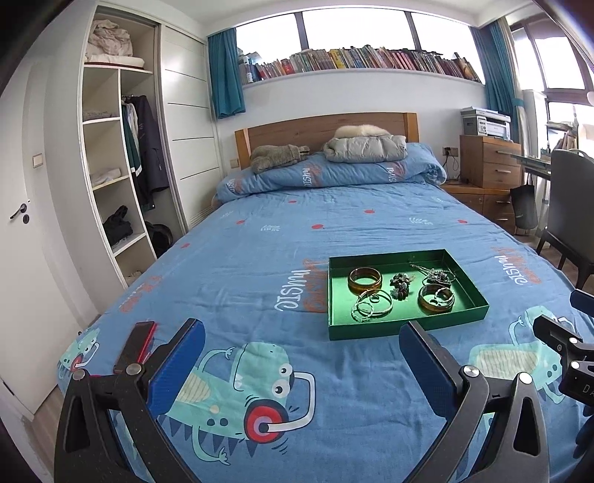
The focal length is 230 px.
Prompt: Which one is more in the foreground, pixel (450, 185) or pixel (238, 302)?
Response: Pixel (238, 302).

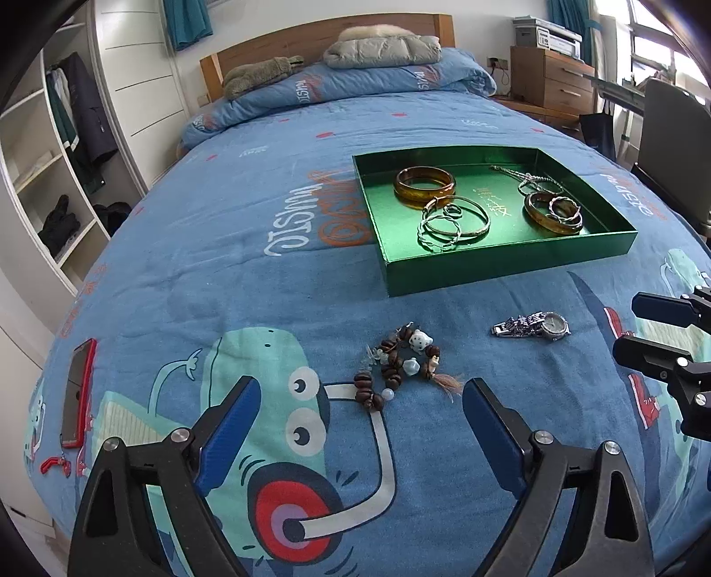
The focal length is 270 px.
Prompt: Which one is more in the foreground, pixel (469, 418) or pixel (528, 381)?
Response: Pixel (469, 418).

